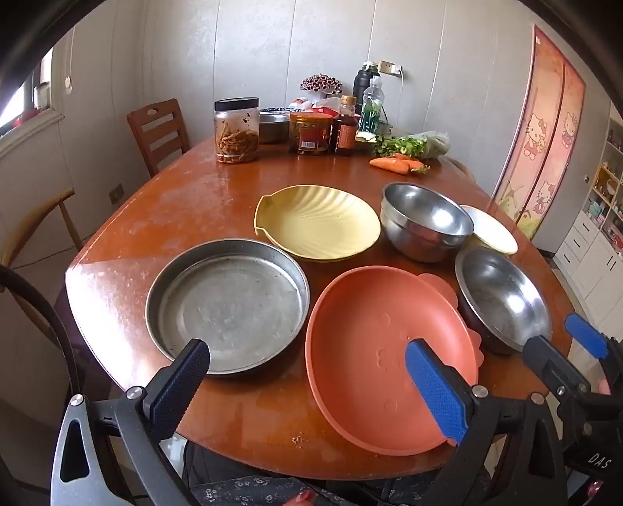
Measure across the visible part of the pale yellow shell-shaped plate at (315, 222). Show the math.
Actual size ≈ 14.4 cm
Edge pixels: (255, 210), (380, 235)
Size in pixels = √((380 - 255)² + (235 - 210)²) = 127 px
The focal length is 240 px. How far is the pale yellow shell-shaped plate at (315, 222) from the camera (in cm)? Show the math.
Depth = focal length × actual size / size in pixels = 240 × 14.4 / 127 = 27.2 cm
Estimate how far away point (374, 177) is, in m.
0.45
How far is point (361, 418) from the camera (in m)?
0.14
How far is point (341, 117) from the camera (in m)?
0.47
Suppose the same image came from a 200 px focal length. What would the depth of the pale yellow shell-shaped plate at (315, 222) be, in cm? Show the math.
Depth = focal length × actual size / size in pixels = 200 × 14.4 / 127 = 22.7 cm
